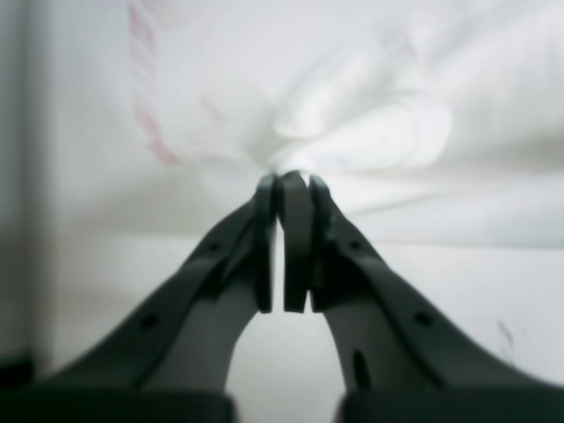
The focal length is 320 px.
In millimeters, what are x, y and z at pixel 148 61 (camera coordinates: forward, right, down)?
(347, -143, -161)

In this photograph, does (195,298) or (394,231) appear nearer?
(195,298)

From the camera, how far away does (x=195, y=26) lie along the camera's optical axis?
0.34 meters

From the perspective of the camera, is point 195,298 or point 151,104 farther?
point 151,104

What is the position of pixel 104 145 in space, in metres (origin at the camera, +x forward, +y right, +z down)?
(0.351, -0.192, -0.072)

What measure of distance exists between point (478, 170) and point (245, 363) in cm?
24.6

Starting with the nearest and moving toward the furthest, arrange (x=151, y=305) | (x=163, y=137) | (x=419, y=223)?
(x=151, y=305), (x=419, y=223), (x=163, y=137)

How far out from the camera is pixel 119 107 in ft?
1.15

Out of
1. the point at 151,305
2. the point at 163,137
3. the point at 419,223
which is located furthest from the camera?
the point at 163,137

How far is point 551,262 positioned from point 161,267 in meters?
0.33

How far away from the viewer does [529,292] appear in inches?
9.02

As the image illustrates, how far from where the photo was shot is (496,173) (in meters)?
0.23

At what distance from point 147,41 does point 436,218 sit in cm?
34.2

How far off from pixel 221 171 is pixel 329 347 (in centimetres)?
18.7

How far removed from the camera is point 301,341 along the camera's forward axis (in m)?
0.27

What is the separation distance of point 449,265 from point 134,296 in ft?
0.94

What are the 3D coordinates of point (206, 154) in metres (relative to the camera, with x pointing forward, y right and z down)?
(0.316, -0.074, -0.056)

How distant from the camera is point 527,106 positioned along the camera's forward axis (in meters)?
0.24

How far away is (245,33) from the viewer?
1.046 ft

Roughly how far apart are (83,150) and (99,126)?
0.03m

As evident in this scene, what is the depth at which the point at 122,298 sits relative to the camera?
1.054 ft

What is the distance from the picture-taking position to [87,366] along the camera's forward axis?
0.174ft

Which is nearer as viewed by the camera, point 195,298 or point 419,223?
point 195,298
